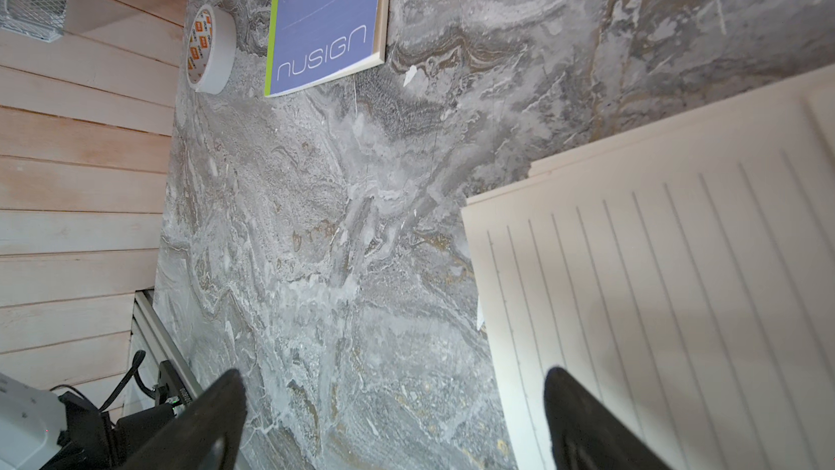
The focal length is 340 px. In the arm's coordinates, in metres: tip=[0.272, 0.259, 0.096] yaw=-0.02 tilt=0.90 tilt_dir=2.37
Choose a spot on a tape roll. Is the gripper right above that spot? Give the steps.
Tape roll: pixel (210, 59)
Going straight down, the gripper lands at: (486, 346)
Offset right in the image ≈ -0.333 m
Offset up in the image ≈ 0.220 m
Image right, in the arm's axes = (cos(yaw), sin(yaw)) = (cos(-0.02), sin(-0.02)) = (1.000, -0.020)
Image up, in the arm's axes = (-sin(yaw), cos(yaw)) = (0.020, 1.000)
Move = offset right · image right + offset up · image up = -0.333 · (1.000, -0.020) + 0.220 · (0.020, 1.000) = (-0.329, 0.227) m
Target = tip + move = (0.272, 0.259) + (-0.329, 0.227) = (-0.057, 0.486) m
Distance to move = √((-0.329)² + 0.227²) = 0.400 m
Lined up (within 0.02 m)? 0.400 ≥ 0.02, so no
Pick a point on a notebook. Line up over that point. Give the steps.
Notebook: pixel (327, 30)
Going straight down, the gripper lands at: (486, 346)
Offset right in the image ≈ -0.140 m
Offset up in the image ≈ 0.186 m
Image right, in the arm's axes = (cos(yaw), sin(yaw)) = (cos(-0.02), sin(-0.02)) = (1.000, -0.020)
Image up, in the arm's axes = (-sin(yaw), cos(yaw)) = (0.020, 1.000)
Move = offset right · image right + offset up · image up = -0.140 · (1.000, -0.020) + 0.186 · (0.020, 1.000) = (-0.136, 0.189) m
Target = tip + move = (0.272, 0.259) + (-0.136, 0.189) = (0.136, 0.448) m
Distance to move = √((-0.136)² + 0.189²) = 0.233 m
Lined up already (within 0.02 m)? 0.233 ≥ 0.02, so no
